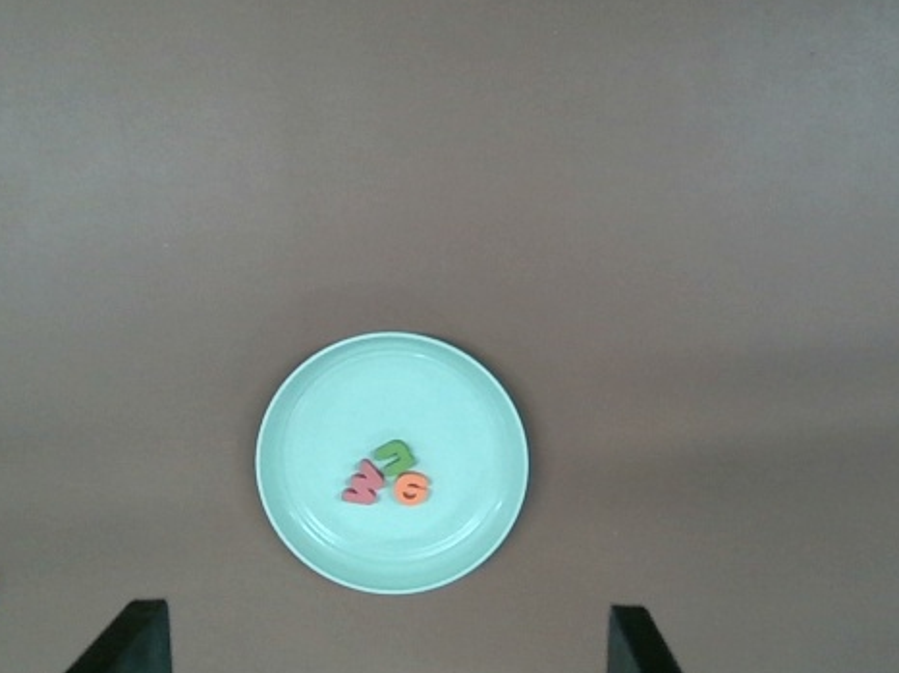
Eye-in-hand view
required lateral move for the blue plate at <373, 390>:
left
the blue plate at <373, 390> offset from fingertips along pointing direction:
15.4 in
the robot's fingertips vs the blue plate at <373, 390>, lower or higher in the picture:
lower
